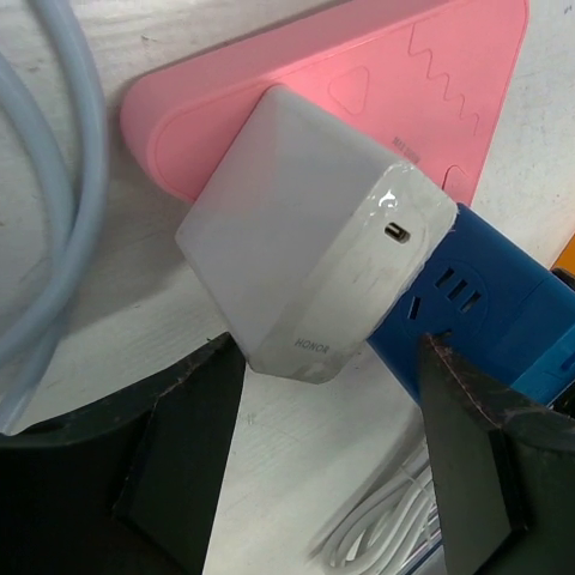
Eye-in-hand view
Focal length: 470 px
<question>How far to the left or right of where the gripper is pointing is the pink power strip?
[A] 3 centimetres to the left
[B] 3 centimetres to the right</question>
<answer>[B]</answer>
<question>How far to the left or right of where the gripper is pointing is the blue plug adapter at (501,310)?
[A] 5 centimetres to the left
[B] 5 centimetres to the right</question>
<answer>[B]</answer>
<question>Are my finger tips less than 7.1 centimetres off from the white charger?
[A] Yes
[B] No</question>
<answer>[A]</answer>
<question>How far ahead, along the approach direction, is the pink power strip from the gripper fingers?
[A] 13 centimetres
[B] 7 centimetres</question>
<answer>[B]</answer>
